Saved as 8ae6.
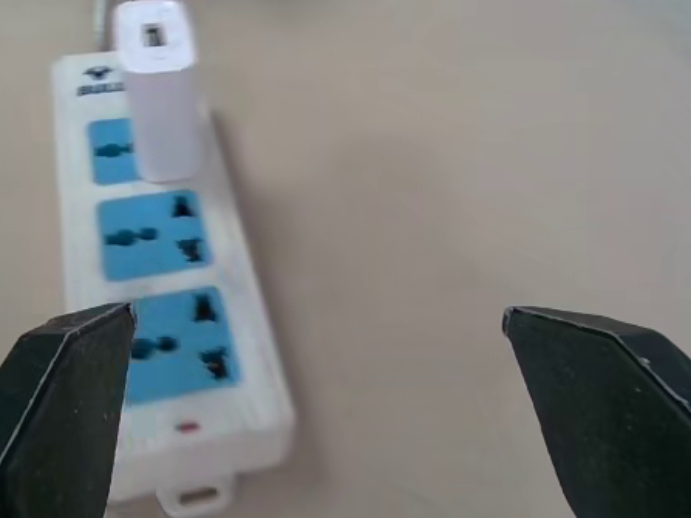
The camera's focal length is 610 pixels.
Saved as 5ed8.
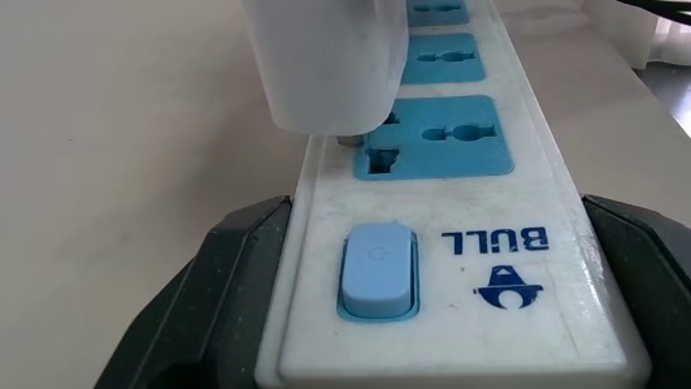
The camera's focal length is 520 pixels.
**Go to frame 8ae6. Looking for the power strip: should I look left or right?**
left

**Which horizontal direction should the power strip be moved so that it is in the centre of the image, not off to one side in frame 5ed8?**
left

